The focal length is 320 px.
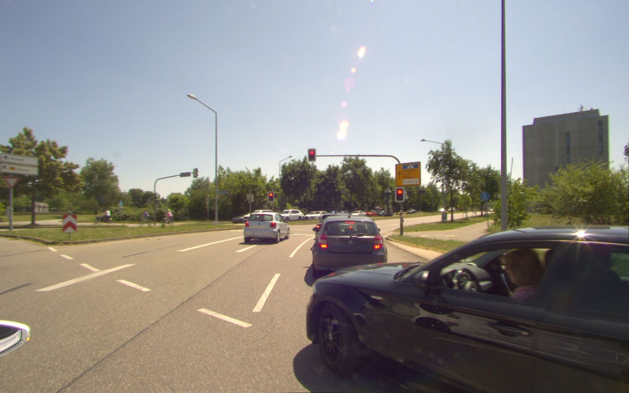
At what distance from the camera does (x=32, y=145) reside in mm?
35488

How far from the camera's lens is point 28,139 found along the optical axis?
3562 centimetres

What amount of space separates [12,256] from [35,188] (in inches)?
1346

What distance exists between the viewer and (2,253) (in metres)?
10.7

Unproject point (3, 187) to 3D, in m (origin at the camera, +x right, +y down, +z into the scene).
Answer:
(-33.83, -1.52, 34.90)

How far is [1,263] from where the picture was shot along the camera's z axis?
28.6 feet

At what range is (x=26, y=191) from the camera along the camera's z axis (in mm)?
36462

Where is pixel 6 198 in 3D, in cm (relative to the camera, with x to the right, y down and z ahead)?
(-4116, -53, 4288)

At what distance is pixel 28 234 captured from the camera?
15606mm

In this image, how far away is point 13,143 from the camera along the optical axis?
33.9 meters

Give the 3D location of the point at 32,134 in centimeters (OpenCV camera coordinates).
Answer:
(-3173, -736, 3612)

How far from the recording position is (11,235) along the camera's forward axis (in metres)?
16.5

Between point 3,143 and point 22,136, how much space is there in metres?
1.83

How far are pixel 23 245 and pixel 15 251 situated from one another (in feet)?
7.15

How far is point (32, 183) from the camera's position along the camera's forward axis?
36.5 metres
